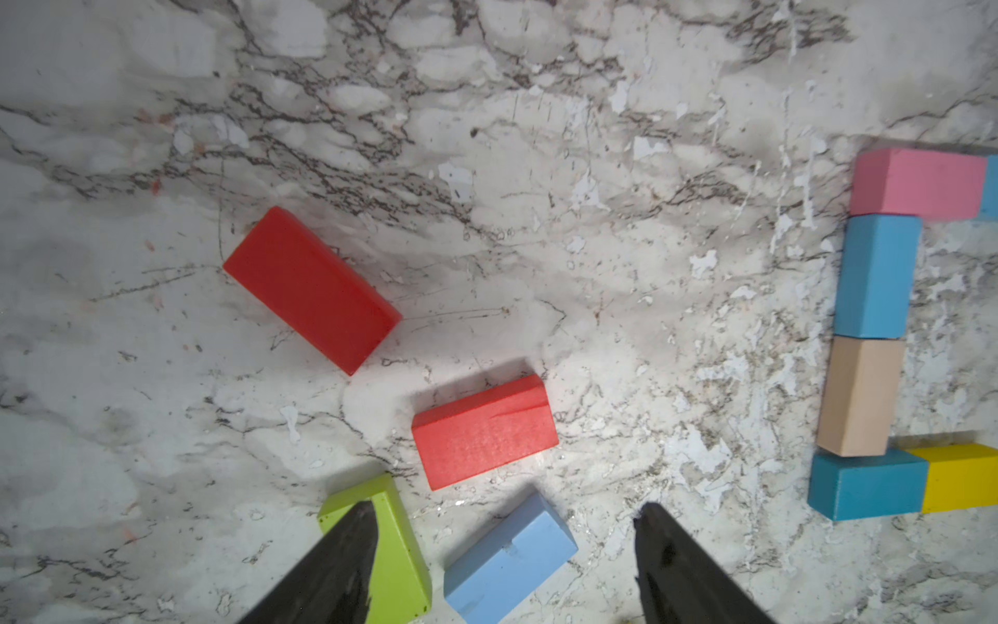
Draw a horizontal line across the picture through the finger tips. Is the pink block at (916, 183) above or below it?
above
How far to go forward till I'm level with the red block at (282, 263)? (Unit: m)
0.07
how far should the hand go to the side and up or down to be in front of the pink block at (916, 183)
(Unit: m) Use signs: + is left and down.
-0.20, -0.07
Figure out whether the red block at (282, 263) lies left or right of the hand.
left
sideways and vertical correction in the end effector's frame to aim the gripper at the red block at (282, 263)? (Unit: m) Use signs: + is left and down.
0.08, -0.05
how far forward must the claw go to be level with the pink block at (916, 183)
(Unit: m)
0.12
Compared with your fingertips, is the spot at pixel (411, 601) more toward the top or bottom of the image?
bottom
